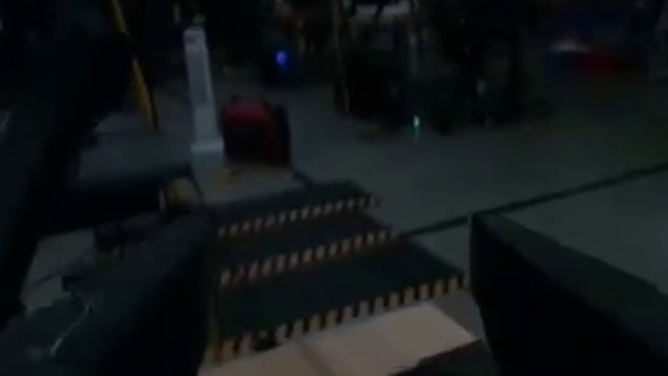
Prompt: Camera distance of the spot at pixel (474,0)?
Response: around 4.44 m

Prompt: Would you say the spot at pixel (570,89) or the spot at pixel (118,8) is farther from the camera?
Response: the spot at pixel (570,89)

Prompt: Quick one: depth of the spot at pixel (278,162)?
Response: around 4.00 m

Prompt: The spot at pixel (551,174) and the spot at pixel (364,134): which is further from the camera?
Response: the spot at pixel (364,134)

Prompt: Depth to the spot at pixel (305,78), please.
Response: around 5.44 m

